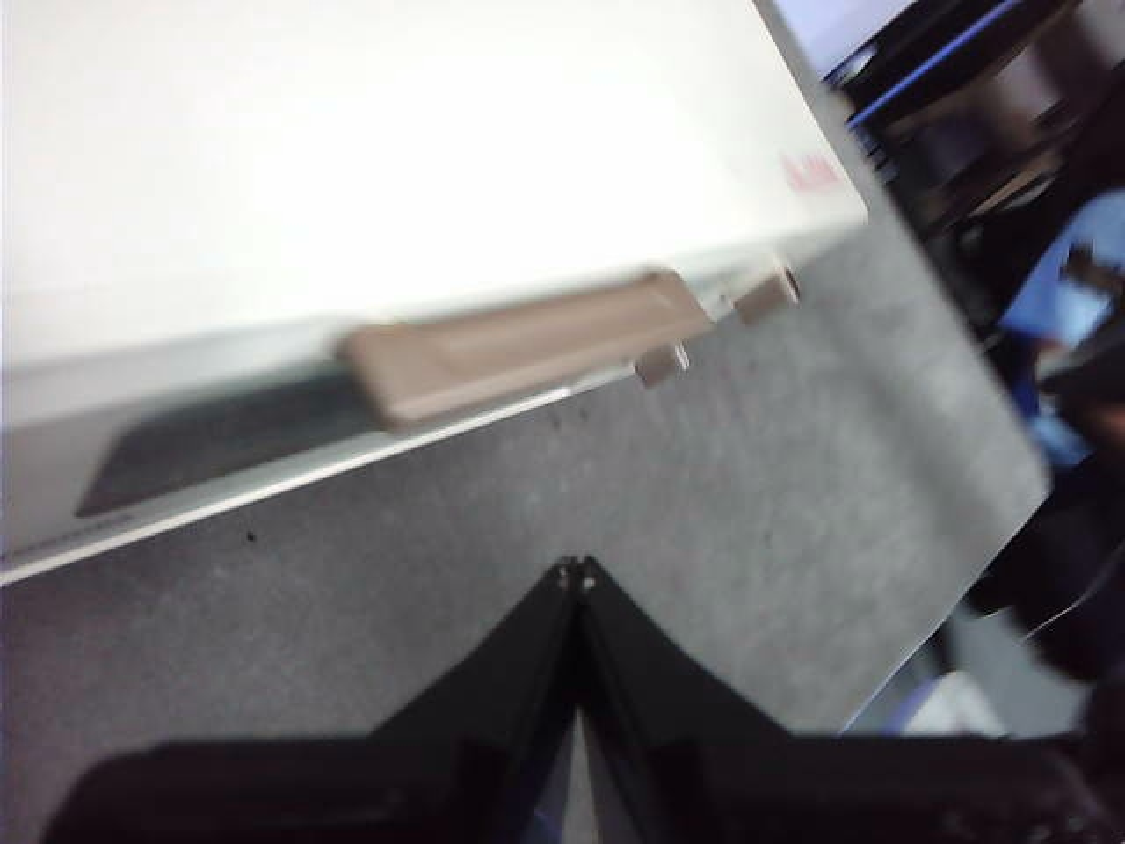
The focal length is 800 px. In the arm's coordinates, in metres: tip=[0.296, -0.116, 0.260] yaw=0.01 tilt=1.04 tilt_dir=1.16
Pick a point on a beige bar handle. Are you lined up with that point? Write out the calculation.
Beige bar handle: at (419, 370)
Going straight down, the gripper lands at: (199, 795)
Offset right in the image ≈ -0.010 m, ignoring height (the point only appears right of the landing spot because of the viewpoint)
Offset up in the image ≈ 0.072 m
Image right, in the arm's axes = (cos(yaw), sin(yaw)) = (cos(0.01), sin(0.01)) = (1.000, 0.010)
Image up, in the arm's axes = (-sin(yaw), cos(yaw)) = (-0.010, 1.000)
Move = offset right · image right + offset up · image up = -0.010 · (1.000, 0.010) + 0.072 · (-0.010, 1.000) = (-0.011, 0.072) m
Target = tip + move = (0.296, -0.116) + (-0.011, 0.072) = (0.285, -0.044) m
Length of the move = √((-0.011)² + 0.072²) = 0.073 m
Lined up (within 0.02 m)? 0.073 ≥ 0.02, so no
